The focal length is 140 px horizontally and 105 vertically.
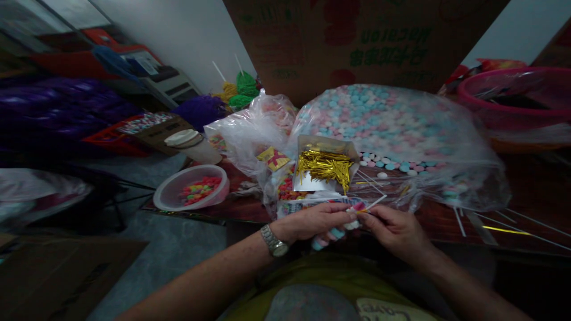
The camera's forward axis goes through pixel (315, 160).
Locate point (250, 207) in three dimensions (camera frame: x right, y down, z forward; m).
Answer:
(-0.169, 0.162, 0.374)

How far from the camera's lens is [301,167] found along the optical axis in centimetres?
43.0

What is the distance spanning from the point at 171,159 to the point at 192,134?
4.851 feet

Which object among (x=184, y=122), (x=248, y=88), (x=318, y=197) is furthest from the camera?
(x=248, y=88)

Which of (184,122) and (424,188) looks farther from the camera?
(184,122)

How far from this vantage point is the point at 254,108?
0.47m

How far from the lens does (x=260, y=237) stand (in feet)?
0.69

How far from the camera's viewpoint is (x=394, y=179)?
402 mm

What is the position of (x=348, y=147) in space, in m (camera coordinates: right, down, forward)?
(0.098, -0.050, 0.421)

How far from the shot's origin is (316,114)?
0.46 meters

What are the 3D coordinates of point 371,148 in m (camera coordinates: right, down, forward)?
(0.186, -0.054, 0.475)

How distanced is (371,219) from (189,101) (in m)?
2.45

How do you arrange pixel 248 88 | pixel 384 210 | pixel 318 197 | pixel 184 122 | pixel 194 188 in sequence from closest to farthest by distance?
pixel 384 210
pixel 318 197
pixel 194 188
pixel 184 122
pixel 248 88

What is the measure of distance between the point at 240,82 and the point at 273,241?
211.1cm

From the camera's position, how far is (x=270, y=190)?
0.37 metres

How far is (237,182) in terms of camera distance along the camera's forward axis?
1.441 ft

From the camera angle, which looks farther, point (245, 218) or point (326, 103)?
point (326, 103)

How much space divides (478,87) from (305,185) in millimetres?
685

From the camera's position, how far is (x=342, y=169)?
1.395ft

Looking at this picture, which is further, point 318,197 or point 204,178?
point 204,178

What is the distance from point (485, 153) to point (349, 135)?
0.34 meters

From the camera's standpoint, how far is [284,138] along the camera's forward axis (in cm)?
45.8

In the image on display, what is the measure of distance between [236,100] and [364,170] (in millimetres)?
1819
